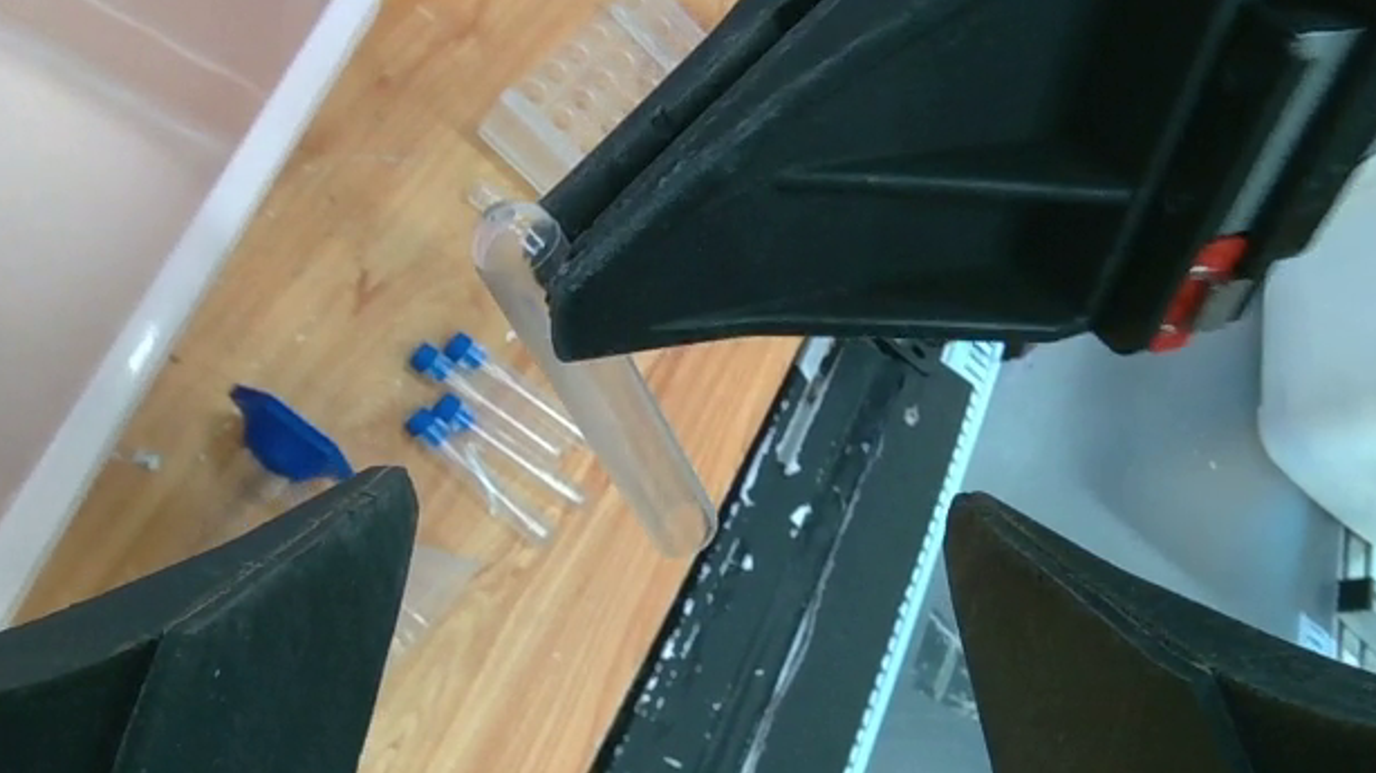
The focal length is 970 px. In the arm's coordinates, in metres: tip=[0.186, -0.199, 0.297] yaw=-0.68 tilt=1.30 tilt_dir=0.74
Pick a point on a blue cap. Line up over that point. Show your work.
Blue cap: pixel (287, 444)
Where the gripper would land: (339, 654)
Error right in the picture: about -0.035 m
Error up in the picture: about 0.071 m
Picture right, in the arm's axes = (cos(yaw), sin(yaw)) = (cos(-0.68), sin(-0.68)) = (0.778, -0.629)
Picture up, in the arm's axes = (-sin(yaw), cos(yaw)) = (0.629, 0.778)
Move = error right * picture right + error up * picture up = -0.035 * (0.778, -0.629) + 0.071 * (0.629, 0.778) = (0.017, 0.077) m
New position = tip + move = (0.186, -0.199) + (0.017, 0.077) = (0.203, -0.122) m
Length of the move = sqrt(0.017^2 + 0.077^2) = 0.079 m
Lined up before moving (within 0.02 m)? 0.079 >= 0.02, so no
